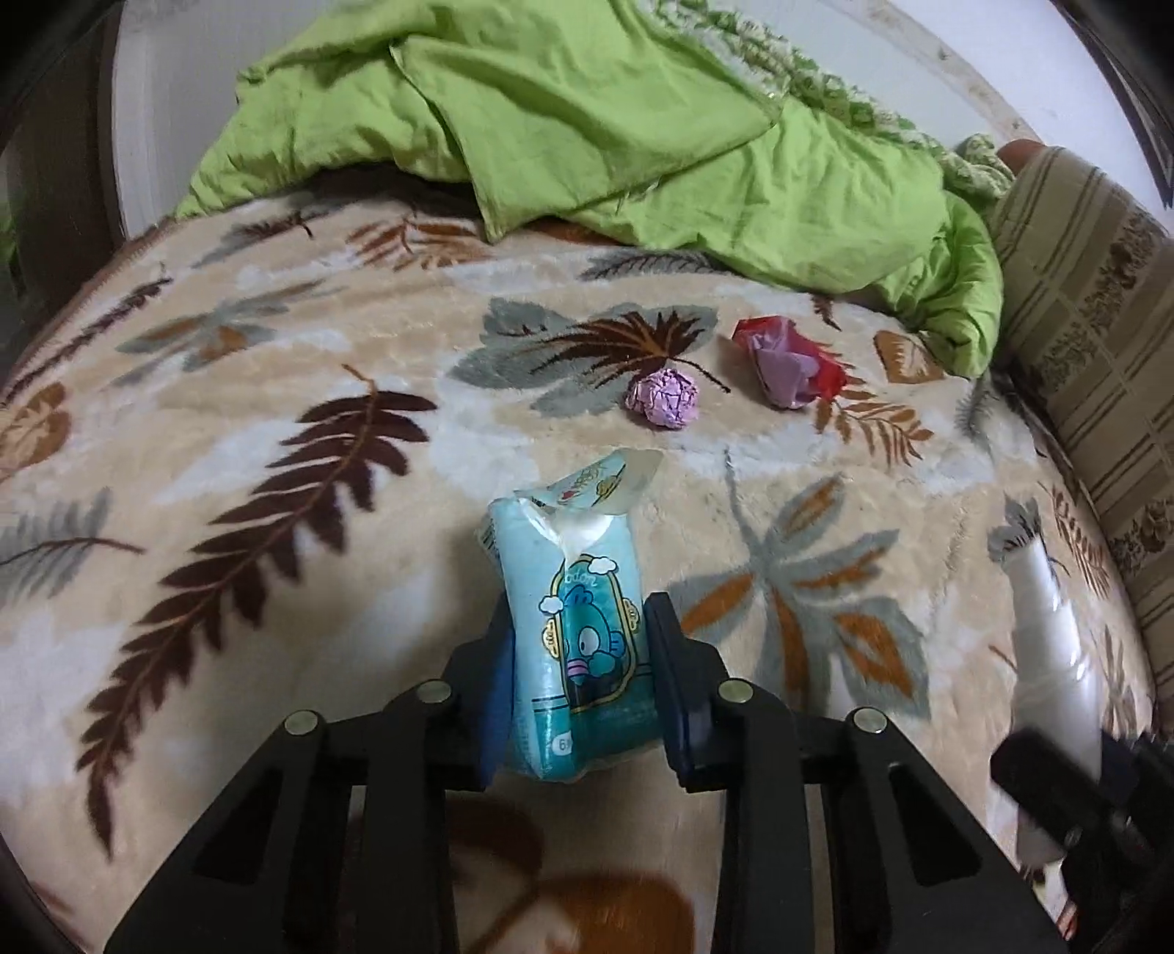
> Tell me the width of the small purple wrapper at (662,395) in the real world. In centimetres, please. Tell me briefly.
Maybe 3.4 cm.
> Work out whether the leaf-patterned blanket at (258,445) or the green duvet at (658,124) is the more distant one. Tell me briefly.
The green duvet, I'd say.
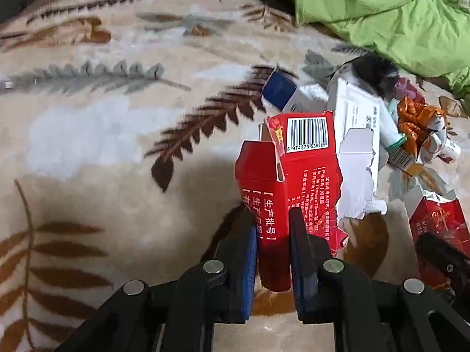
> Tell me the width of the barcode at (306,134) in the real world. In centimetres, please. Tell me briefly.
Maybe 1.6 cm.
